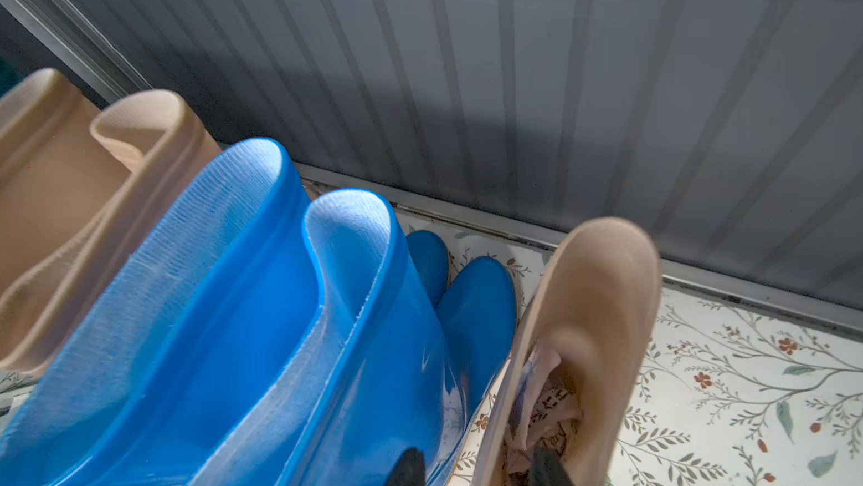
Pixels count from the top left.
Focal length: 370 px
How far ahead, along the approach direction, is the blue boot seen at 242,334 from the gripper fingers? Roughly is fine.
about 79 mm
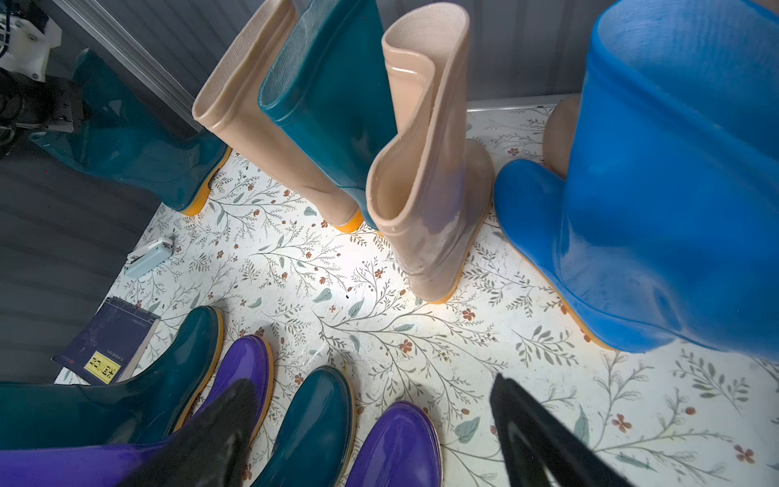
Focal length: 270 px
How far ahead, along the approach direction, is the bright blue boot seen at 654,211 from the gripper fingers? Roughly is fine.
about 72 mm
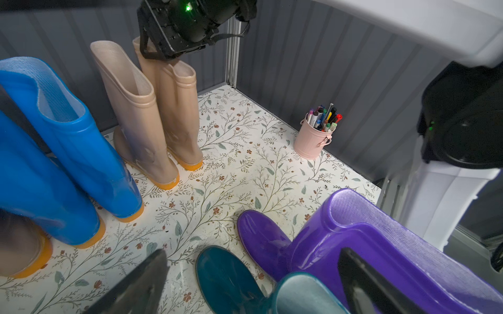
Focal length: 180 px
How far ahead, along the approach direction, is the tall beige rubber boots seen at 138,122 from the gripper fingers? Roughly is fine.
about 200 mm
